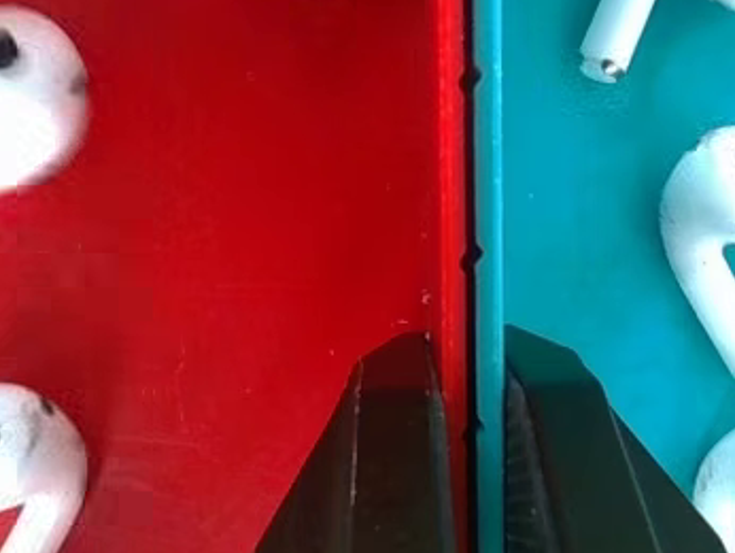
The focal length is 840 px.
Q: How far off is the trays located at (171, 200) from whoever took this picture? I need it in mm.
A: About 125 mm.
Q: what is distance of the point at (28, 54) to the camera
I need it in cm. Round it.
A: About 12 cm.
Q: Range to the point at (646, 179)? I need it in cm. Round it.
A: About 12 cm.
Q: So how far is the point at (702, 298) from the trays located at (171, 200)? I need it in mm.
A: About 80 mm.
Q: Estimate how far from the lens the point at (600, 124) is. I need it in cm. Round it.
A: About 12 cm.
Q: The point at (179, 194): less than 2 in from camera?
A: No.
